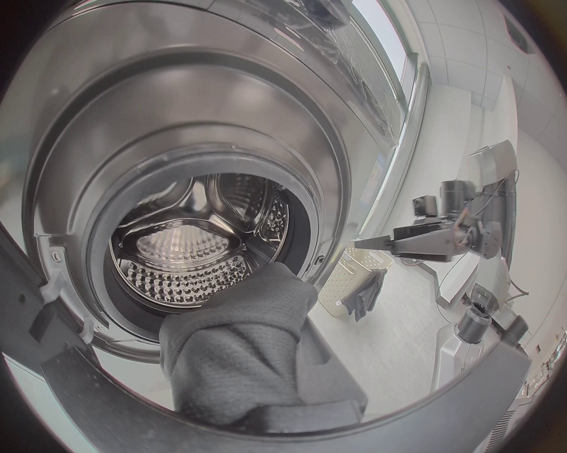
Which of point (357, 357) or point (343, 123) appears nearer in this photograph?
point (343, 123)

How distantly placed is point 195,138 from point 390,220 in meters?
2.394

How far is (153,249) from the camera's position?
13.69 inches

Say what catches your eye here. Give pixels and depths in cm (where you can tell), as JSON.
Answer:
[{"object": "cloth", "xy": [236, 348]}, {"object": "basket", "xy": [349, 274], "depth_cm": 65.7}, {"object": "steel drum", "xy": [189, 247]}]

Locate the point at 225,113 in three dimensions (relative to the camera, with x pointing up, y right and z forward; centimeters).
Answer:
(8.5, -4.3, 9.5)

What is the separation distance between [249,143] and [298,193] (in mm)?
83

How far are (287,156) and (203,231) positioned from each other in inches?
15.37

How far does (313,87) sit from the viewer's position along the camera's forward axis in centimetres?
11.0

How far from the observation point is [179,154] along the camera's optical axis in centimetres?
8.9

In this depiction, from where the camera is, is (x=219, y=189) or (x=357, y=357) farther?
(x=357, y=357)

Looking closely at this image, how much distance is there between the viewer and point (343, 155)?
0.612ft

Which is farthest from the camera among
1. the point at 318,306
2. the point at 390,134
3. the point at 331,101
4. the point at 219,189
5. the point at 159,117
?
the point at 318,306

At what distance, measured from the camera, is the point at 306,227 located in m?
0.239

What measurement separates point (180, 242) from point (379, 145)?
0.539m

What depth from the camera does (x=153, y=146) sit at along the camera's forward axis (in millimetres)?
77

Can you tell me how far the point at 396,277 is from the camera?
4.469ft

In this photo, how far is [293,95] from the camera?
110mm

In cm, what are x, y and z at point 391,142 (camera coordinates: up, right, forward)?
(16.8, 21.5, 24.2)
